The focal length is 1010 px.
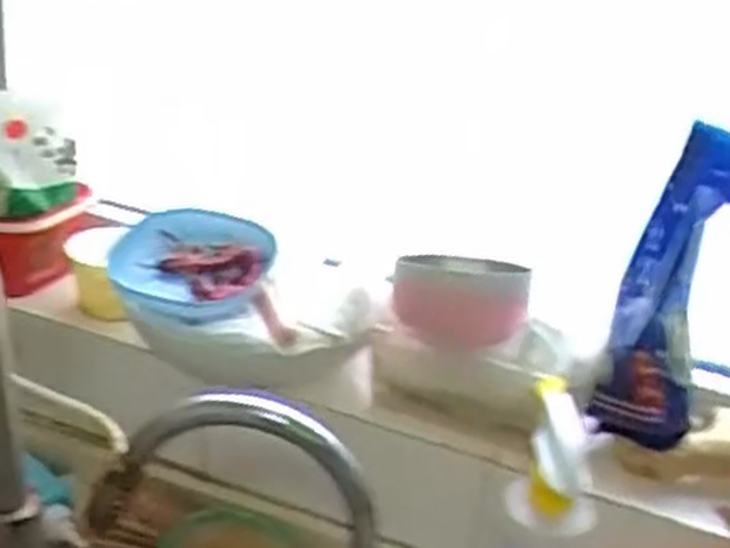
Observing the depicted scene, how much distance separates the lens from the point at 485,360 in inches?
30.91

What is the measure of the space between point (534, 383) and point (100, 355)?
40.4 cm

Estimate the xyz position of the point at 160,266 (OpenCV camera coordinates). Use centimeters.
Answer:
(-17.6, -0.6, 86.9)

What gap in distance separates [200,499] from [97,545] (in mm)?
92

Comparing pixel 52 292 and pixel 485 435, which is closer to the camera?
pixel 485 435

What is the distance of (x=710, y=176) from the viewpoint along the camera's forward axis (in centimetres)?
76.4

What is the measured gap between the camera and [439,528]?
804mm

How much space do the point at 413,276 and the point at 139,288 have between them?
0.763ft

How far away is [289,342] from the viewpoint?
0.816 m

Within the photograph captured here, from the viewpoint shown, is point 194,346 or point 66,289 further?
point 66,289

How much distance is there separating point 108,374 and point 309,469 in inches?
8.43

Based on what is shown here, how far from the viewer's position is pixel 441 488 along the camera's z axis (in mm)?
788

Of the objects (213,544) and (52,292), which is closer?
(213,544)

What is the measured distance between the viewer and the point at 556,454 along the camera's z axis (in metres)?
0.677

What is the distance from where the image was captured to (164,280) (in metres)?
0.863

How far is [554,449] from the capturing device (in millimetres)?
678

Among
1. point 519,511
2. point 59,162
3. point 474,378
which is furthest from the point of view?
point 59,162

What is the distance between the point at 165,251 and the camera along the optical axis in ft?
2.893

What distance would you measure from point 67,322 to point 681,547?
0.563m

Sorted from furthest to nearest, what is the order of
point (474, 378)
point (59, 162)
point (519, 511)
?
point (59, 162) > point (474, 378) > point (519, 511)

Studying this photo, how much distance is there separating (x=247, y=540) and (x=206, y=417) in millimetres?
253

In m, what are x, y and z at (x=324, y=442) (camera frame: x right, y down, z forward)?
(-0.025, 0.103, 0.617)

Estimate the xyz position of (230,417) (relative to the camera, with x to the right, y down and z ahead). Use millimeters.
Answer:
(-83, 89, 625)
